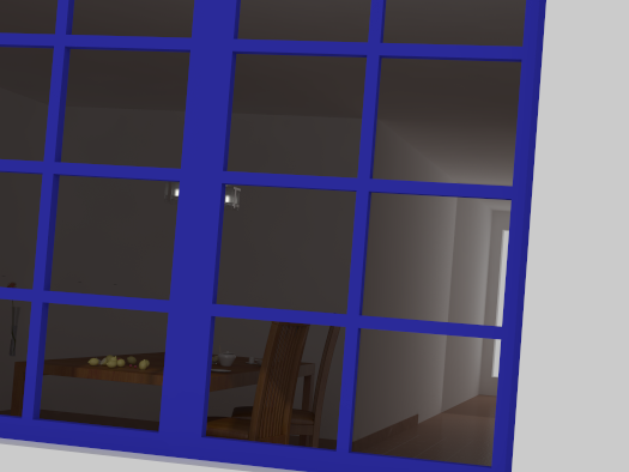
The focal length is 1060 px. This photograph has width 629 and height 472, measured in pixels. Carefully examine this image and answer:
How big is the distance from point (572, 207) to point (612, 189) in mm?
100

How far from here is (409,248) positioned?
9.27 meters

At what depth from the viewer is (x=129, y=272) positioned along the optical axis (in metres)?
8.42

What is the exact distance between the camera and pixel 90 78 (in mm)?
7405

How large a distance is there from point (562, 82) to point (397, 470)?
100cm

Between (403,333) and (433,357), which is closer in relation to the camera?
(403,333)

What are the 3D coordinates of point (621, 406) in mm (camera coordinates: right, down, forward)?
(687, 383, 2319)

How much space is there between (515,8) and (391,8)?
1.92 ft

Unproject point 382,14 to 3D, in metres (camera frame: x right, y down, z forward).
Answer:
(0.17, -0.55, 2.65)

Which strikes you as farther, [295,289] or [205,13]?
[295,289]

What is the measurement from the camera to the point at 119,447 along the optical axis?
276 cm

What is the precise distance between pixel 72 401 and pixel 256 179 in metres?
6.21

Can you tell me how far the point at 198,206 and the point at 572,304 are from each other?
0.98 meters

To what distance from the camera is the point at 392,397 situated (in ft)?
29.5

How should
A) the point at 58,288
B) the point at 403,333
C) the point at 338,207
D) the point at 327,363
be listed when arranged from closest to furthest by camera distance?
1. the point at 327,363
2. the point at 338,207
3. the point at 58,288
4. the point at 403,333

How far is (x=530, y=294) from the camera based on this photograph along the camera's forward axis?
2399 millimetres

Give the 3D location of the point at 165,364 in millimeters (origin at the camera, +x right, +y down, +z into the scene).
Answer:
(-374, 327, 2732)

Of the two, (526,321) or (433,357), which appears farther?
(433,357)

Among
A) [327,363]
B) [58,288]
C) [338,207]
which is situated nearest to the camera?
[327,363]

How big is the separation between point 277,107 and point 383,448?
2751mm

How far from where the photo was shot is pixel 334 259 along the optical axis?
26.1 feet

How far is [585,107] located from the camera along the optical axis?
2.40m

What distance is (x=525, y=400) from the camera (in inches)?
93.8
